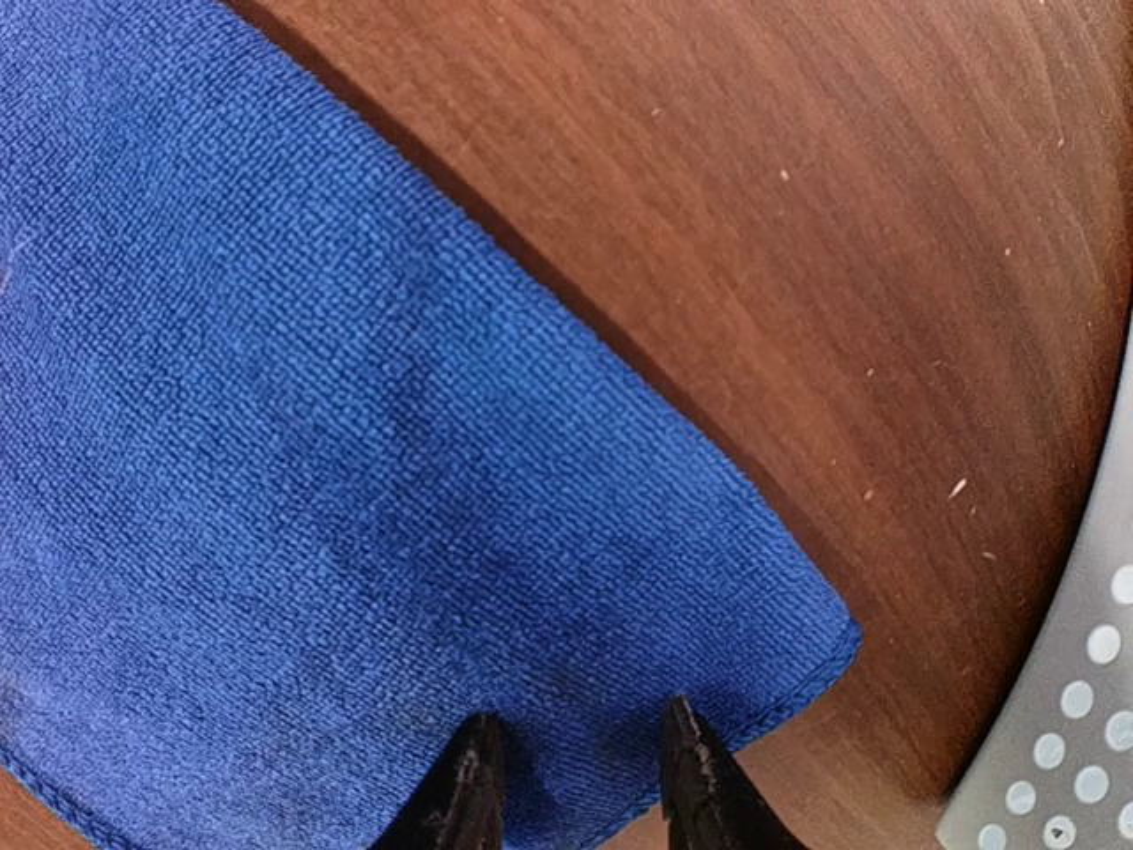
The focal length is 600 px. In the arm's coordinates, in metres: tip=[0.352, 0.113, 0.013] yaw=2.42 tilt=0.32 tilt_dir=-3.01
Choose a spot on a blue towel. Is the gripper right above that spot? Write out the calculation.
Blue towel: pixel (340, 496)
Going straight down, the gripper lands at: (582, 735)
Error right in the picture ≈ -0.035 m
Error up in the picture ≈ 0.045 m
Picture right, in the arm's axes = (cos(yaw), sin(yaw)) = (cos(2.42), sin(2.42)) = (-0.751, 0.661)
Picture up, in the arm's axes = (-sin(yaw), cos(yaw)) = (-0.661, -0.751)
Move = error right × picture right + error up × picture up = -0.035 × (-0.751, 0.661) + 0.045 × (-0.661, -0.751) = (-0.003, -0.057) m
Target = tip + move = (0.352, 0.113) + (-0.003, -0.057) = (0.349, 0.056) m
Distance to move = √((-0.003)² + (-0.057)²) = 0.057 m
Lined up (within 0.02 m)? 0.057 ≥ 0.02, so no
